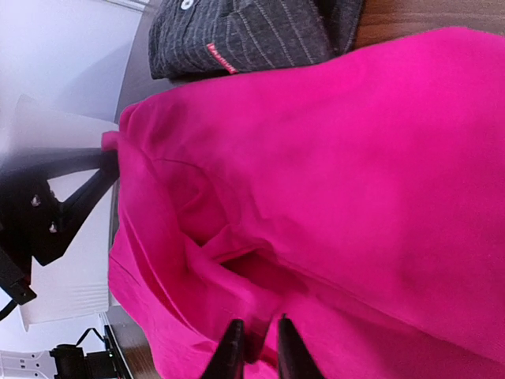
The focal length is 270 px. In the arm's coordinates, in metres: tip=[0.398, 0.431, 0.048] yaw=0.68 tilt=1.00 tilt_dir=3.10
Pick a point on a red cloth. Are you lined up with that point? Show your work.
Red cloth: pixel (328, 193)
Going straight down, the gripper lands at: (260, 331)
Gap right in the picture ≈ 0.022 m
Gap up in the picture ≈ 0.052 m
Picture right, in the arm's axes = (cos(yaw), sin(yaw)) = (cos(0.68), sin(0.68)) = (0.778, 0.629)
Picture up, in the arm's axes = (-sin(yaw), cos(yaw)) = (-0.629, 0.778)
Move = gap right × picture right + gap up × picture up = 0.022 × (0.778, 0.629) + 0.052 × (-0.629, 0.778) = (-0.016, 0.054) m
Target = tip + move = (0.398, 0.431) + (-0.016, 0.054) = (0.382, 0.485) m
Distance to move = √((-0.016)² + 0.054²) = 0.056 m
Lined up (within 0.02 m)? 0.056 ≥ 0.02, so no
